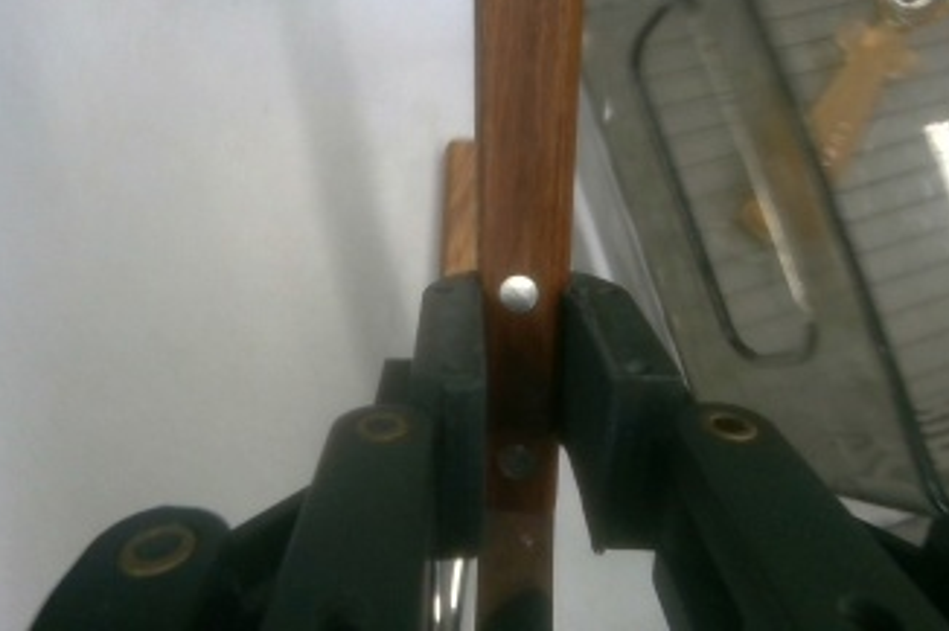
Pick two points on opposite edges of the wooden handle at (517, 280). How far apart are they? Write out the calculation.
Physical size ≈ 1.1 cm
Edges: (481, 280), (566, 280)
Size in pixels = 566 - 481 = 85 px
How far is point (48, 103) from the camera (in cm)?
17.3
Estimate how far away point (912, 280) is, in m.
0.199
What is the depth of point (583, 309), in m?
0.081
